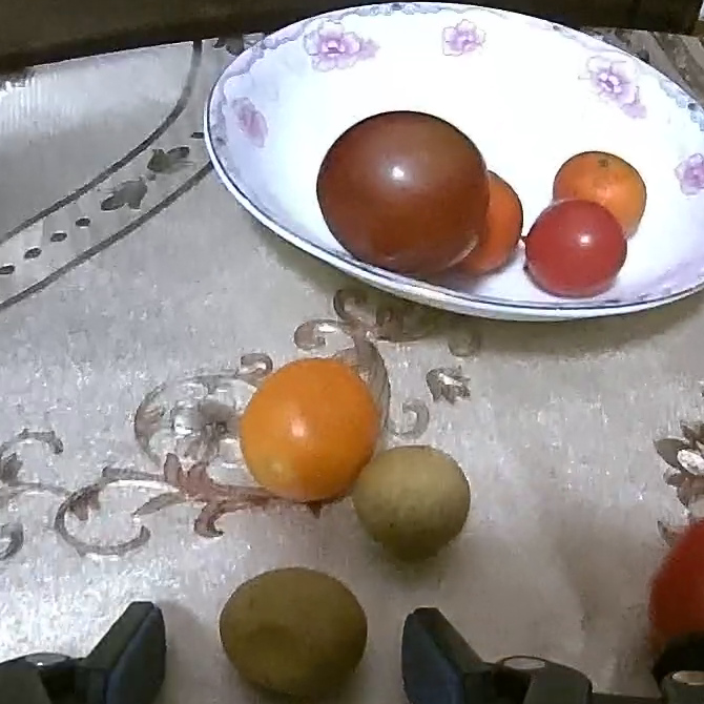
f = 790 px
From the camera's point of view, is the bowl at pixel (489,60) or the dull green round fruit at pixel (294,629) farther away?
bowl
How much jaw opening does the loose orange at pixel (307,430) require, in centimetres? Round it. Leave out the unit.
3
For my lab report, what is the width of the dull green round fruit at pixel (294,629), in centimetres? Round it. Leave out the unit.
3
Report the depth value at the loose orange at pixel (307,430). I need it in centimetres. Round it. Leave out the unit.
17
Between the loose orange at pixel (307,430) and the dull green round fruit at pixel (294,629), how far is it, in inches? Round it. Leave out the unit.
2
